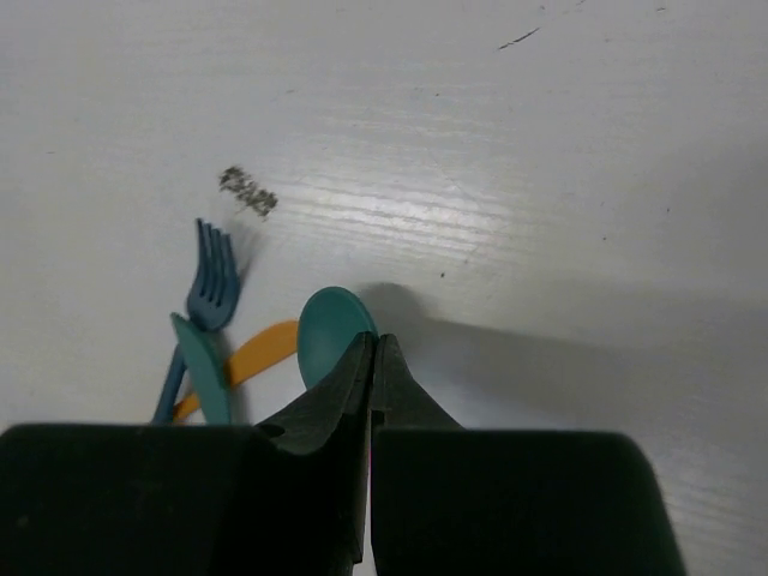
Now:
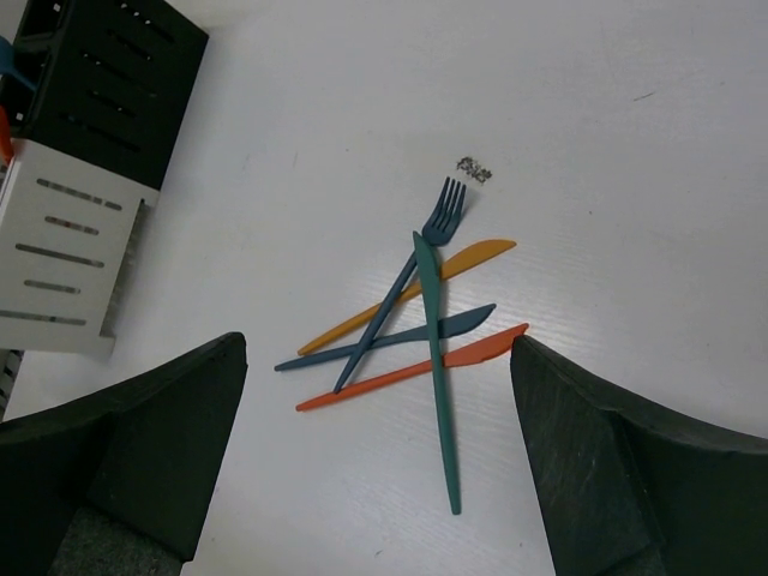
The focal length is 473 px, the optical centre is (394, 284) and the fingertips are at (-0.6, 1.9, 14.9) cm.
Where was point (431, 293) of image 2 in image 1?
[215, 409]
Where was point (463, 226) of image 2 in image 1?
[248, 294]
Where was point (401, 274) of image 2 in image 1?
[166, 384]
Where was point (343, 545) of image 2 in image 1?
out of view
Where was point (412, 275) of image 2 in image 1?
[183, 383]
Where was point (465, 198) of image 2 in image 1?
[236, 251]
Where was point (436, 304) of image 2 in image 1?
[226, 422]
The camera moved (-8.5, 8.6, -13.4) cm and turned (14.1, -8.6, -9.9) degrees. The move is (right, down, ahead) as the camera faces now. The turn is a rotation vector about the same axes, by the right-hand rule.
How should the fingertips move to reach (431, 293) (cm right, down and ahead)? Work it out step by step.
In image 1: (215, 409)
Lens distortion: small
With the camera's turn undone = (215, 409) rotated by (-14.1, 8.6, 9.9) degrees = (250, 505)
Shift in y = 505 - 293 = 212 px
Pixels from centre = 505 - 284 = 221 px
Depth = (focal length * move down - pixels from centre * move ahead) / shift = (473 * 8.6 - 221 * (-13.4)) / 212 = (4067.8 - (-2961.4)) / 212 = 7029.2 / 212 = 33.2 cm
Right of the camera = (x - centre x) * depth / focal length = (431 - 394) * 33.2 / 473 = 2.6 cm
Down from the camera = (y - centre y) * depth / focal length = (293 - 284) * 33.2 / 473 = 0.6 cm
From the fingertips = (right, down, depth) - fingertips = (2.6, 0.6, 33.2) - (-0.6, 1.9, 14.9) = (3.2, -1.3, 18.3) cm
Would closing now pinch that exact spot? no
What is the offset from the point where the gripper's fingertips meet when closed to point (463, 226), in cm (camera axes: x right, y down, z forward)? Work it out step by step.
In image 1: (248, 294)
Lens distortion: small
With the camera's turn undone = (248, 294) rotated by (-14.1, 8.6, 9.9) degrees = (310, 391)
Shift in y = 391 - 226 = 165 px
Pixels from centre = 391 - 284 = 107 px
Depth = (focal length * move down - pixels from centre * move ahead) / shift = (473 * 8.6 - 107 * (-13.4)) / 165 = (4067.8 - (-1433.8)) / 165 = 5501.6 / 165 = 33.3 cm
Right of the camera = (x - centre x) * depth / focal length = (463 - 394) * 33.3 / 473 = 4.9 cm
Down from the camera = (y - centre y) * depth / focal length = (226 - 284) * 33.3 / 473 = -4.1 cm
From the fingertips = (right, down, depth) - fingertips = (4.9, -4.1, 33.3) - (-0.6, 1.9, 14.9) = (5.5, -6.0, 18.4) cm
Would closing now pinch that exact spot? no
